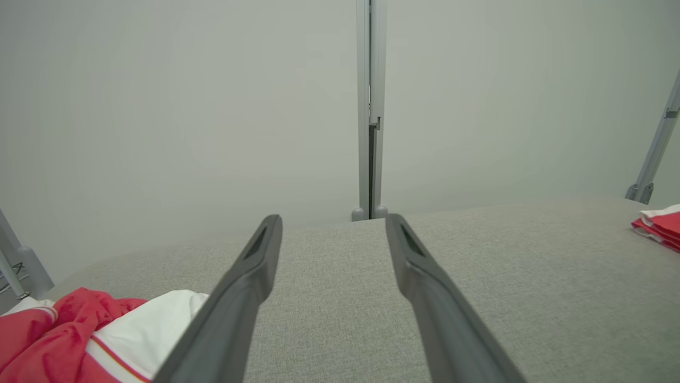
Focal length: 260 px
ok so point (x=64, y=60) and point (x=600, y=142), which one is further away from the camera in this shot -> point (x=600, y=142)
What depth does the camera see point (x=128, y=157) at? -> about 0.618 m
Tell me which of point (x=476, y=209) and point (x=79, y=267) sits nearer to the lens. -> point (x=476, y=209)
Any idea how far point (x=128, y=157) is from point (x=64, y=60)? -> about 0.231 m
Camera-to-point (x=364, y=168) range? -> about 0.739 m
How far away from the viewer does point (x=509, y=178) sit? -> about 0.818 m
